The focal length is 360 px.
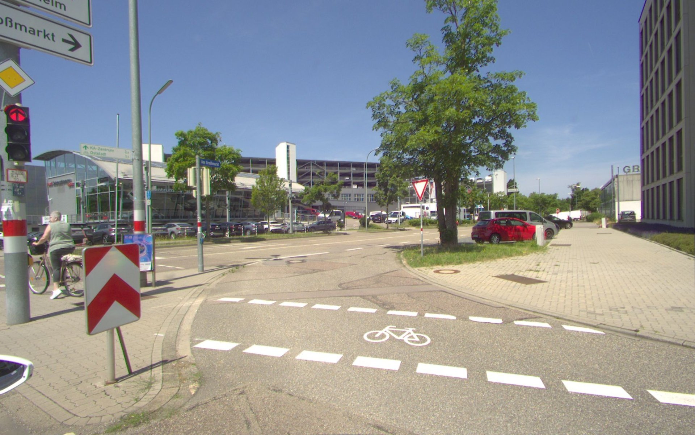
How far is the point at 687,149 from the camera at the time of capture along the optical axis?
25.0 meters

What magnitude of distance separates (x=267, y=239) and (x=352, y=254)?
13636 mm

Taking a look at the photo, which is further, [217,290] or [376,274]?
[376,274]

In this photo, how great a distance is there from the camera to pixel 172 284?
890 centimetres

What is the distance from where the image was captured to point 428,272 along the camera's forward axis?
1059 cm

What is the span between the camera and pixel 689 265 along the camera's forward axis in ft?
32.1

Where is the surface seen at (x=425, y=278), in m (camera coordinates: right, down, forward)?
(2.14, 1.46, 9.81)

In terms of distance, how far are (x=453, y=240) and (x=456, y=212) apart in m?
1.24

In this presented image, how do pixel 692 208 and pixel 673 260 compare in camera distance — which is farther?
pixel 692 208

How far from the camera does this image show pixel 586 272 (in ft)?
31.1

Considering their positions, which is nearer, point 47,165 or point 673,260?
point 673,260

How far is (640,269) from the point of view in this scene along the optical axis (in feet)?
31.3

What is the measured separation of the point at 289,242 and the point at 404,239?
9.17 m

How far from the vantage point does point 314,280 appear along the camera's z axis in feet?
30.9

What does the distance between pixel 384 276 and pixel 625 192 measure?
64.6 metres

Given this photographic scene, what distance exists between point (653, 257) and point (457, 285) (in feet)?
26.8

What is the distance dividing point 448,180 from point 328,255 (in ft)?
20.4

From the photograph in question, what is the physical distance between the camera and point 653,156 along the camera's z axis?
36.4 m

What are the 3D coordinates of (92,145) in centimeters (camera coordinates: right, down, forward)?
(-572, -170, 798)

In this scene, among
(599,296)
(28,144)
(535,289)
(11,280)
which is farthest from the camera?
(11,280)

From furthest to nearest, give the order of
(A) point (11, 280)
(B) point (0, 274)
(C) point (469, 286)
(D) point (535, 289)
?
(B) point (0, 274) → (A) point (11, 280) → (C) point (469, 286) → (D) point (535, 289)

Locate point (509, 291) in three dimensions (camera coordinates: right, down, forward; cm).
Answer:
(354, 143, 779)

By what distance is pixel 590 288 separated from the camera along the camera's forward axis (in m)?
7.75
